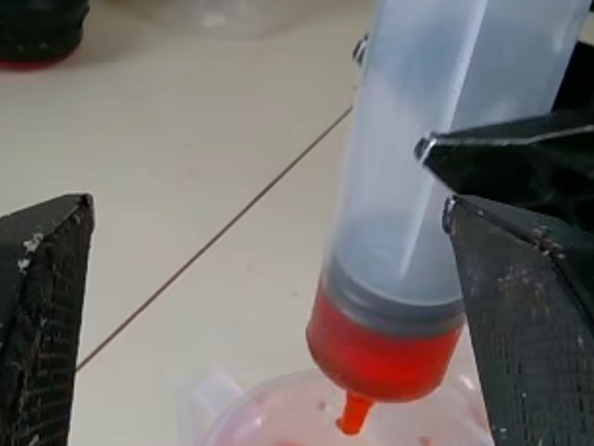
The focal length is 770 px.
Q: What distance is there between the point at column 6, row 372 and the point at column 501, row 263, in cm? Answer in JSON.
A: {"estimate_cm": 5.6}
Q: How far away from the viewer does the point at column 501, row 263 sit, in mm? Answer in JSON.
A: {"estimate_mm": 92}
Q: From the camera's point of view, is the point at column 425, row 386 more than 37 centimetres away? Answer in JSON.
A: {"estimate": false}
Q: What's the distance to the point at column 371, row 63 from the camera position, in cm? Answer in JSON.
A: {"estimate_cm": 15.6}
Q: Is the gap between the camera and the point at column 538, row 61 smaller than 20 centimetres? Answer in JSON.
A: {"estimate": true}
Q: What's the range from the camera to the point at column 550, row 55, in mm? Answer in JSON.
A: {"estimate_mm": 146}
